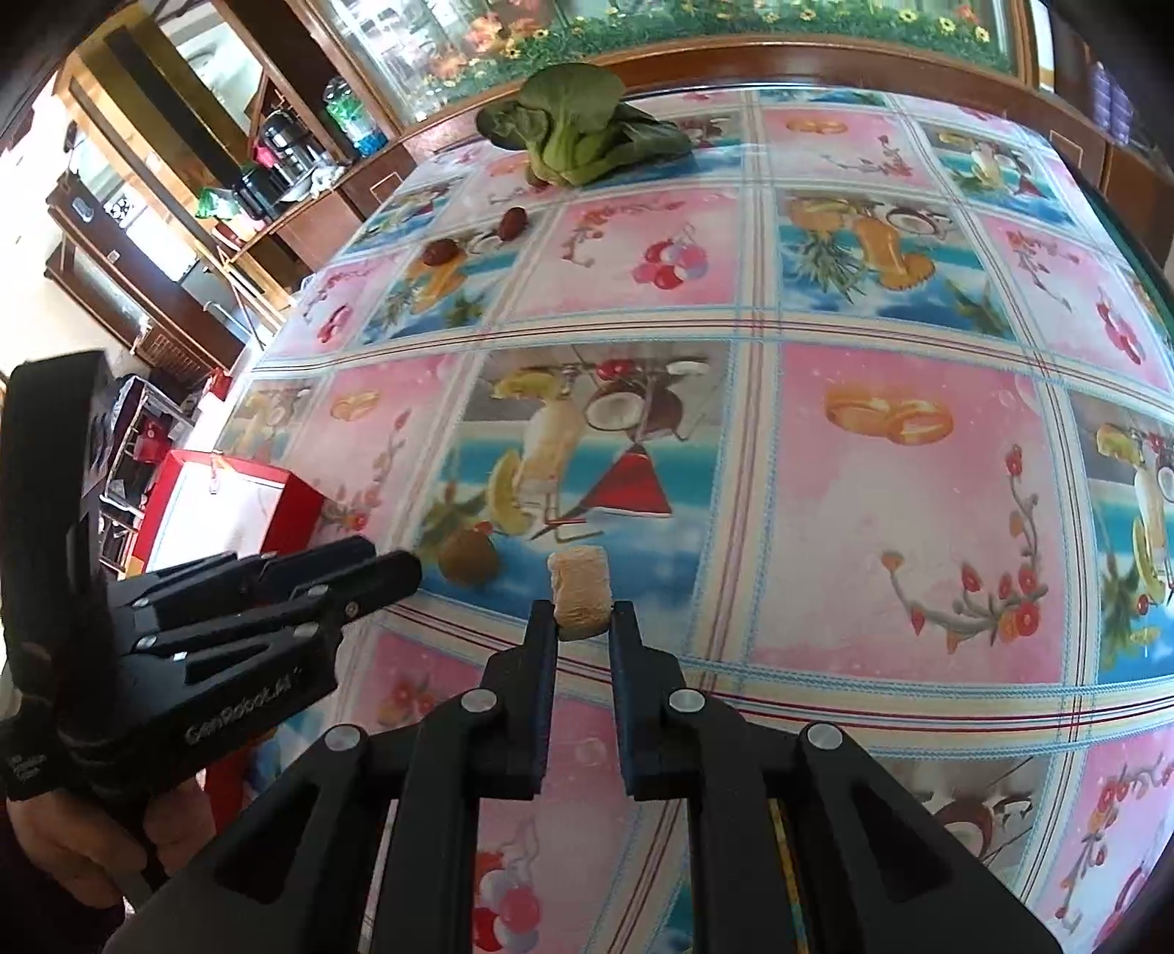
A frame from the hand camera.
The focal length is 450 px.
Operator: What is the depth value of the brown fruit at (x=515, y=220)?
Robot: About 27.5cm
Operator: open gripper how much for the beige chunk at (x=580, y=581)?
Robot: About 1.5cm
Operator: Can you estimate how long the beige chunk at (x=580, y=581) is?
Robot: About 2.5cm
